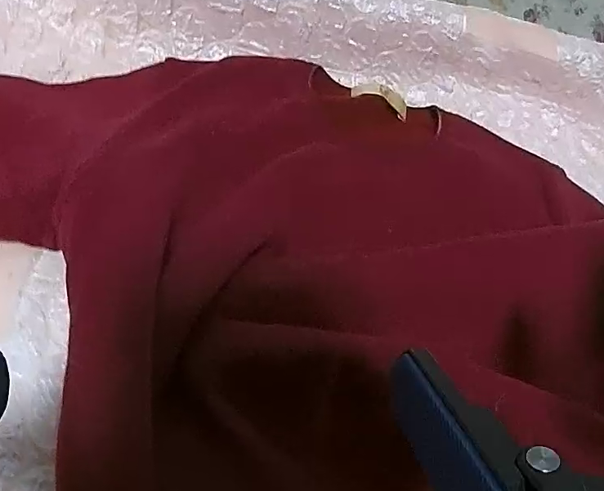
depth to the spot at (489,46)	38.3cm
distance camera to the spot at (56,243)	21.1cm
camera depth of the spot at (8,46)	31.8cm
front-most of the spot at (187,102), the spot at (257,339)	the spot at (257,339)
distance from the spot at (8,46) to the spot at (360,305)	32.4cm
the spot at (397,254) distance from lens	22.1cm
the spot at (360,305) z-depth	20.2cm
